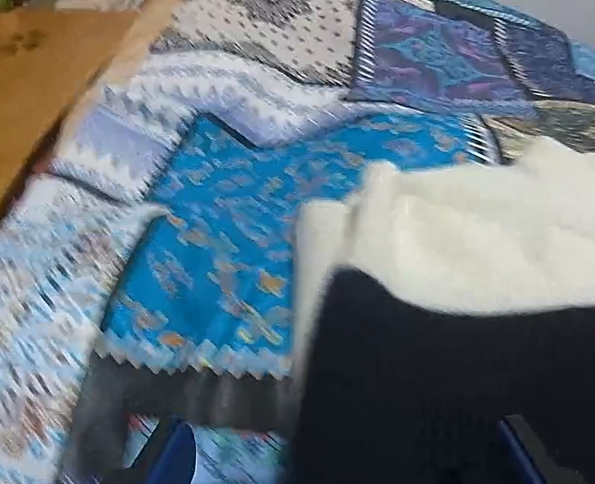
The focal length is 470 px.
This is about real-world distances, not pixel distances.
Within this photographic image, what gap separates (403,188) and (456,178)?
0.112 feet

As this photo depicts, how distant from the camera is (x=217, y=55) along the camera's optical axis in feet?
1.49

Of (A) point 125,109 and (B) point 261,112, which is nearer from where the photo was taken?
(A) point 125,109

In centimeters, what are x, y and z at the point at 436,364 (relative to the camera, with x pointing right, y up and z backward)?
(5.1, -4.5, -16.3)

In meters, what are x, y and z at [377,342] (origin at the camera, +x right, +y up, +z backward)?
(0.029, -0.037, -0.169)

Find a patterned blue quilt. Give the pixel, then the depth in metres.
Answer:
(219, 237), 0.283 metres

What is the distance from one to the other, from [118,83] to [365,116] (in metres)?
0.24

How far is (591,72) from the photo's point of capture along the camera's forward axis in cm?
57.6

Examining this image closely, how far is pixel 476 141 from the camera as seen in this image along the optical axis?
326mm

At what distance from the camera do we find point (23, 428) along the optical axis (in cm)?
19.1

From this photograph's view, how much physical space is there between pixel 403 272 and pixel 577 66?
590 millimetres

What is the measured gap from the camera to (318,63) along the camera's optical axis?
20.02 inches

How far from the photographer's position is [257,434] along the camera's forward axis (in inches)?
7.69

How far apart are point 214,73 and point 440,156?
0.24 m

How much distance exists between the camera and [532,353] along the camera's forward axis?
6.52 inches

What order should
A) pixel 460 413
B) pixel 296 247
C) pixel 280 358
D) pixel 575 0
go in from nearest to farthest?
pixel 460 413 < pixel 280 358 < pixel 296 247 < pixel 575 0

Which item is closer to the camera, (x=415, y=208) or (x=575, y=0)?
(x=415, y=208)

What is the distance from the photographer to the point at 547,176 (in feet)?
0.89
